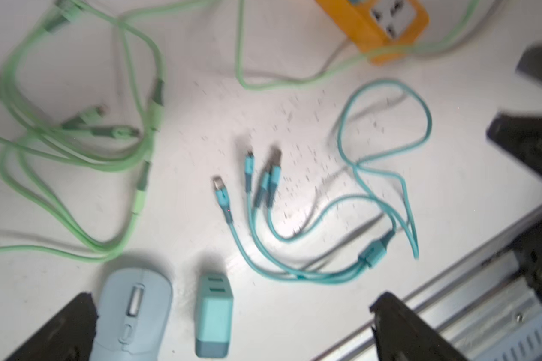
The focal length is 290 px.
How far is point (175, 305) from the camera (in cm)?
25.9
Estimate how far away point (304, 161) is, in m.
0.274
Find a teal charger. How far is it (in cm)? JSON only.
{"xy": [214, 301], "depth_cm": 22.3}
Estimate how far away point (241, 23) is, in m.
0.265
